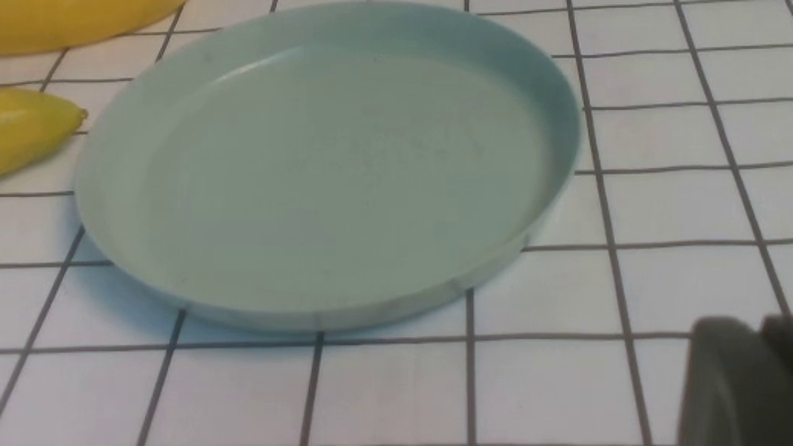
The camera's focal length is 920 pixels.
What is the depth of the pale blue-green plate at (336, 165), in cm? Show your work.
Physical span ≈ 18.6 cm
Edge pixels: (78, 167), (572, 167)
Span in the image = 572 - 78 = 494 px
Depth = focal length × physical span / span in the image = 920 × 18.6 / 494 = 34.6 cm
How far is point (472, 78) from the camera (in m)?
0.41
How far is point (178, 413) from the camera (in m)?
0.29
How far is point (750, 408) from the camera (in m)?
0.08
